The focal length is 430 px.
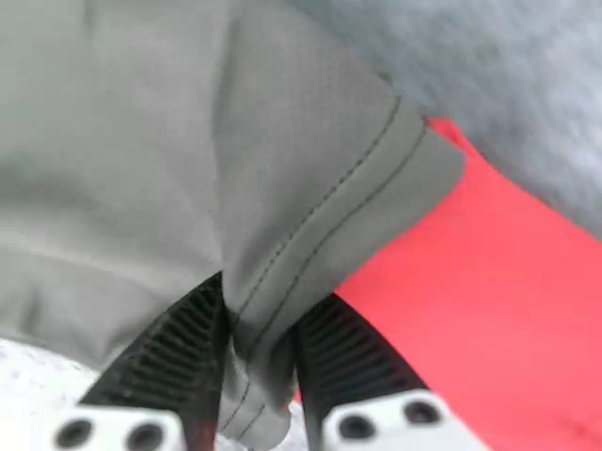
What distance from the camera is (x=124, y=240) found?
17.7 cm

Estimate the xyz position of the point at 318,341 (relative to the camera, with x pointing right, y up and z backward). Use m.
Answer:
(0.005, -0.029, -0.100)

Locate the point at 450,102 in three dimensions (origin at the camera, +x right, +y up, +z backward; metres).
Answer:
(0.050, 0.038, -0.138)

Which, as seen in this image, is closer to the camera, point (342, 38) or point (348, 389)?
point (348, 389)

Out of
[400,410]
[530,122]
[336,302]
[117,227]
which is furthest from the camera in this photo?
[117,227]

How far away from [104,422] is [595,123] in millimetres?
161

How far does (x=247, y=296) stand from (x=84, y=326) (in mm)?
132

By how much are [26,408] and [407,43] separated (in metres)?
0.295

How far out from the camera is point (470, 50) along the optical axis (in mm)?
129

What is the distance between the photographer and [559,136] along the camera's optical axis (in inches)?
5.61

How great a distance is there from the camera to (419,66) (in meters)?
0.133

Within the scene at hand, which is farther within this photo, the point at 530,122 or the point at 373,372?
the point at 530,122

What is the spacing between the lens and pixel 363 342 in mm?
98

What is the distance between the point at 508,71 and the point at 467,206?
0.044 meters

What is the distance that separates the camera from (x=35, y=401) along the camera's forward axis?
10.15 inches

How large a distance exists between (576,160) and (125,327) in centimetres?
20.0

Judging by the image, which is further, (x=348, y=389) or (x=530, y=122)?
(x=530, y=122)

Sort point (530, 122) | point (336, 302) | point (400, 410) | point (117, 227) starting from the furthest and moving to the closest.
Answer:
point (117, 227) → point (530, 122) → point (336, 302) → point (400, 410)

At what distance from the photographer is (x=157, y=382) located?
8.5 cm

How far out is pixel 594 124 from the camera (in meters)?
0.140

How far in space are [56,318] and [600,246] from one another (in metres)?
0.233

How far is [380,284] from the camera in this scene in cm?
16.6

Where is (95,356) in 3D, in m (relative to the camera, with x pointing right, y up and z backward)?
(-0.100, -0.068, -0.214)
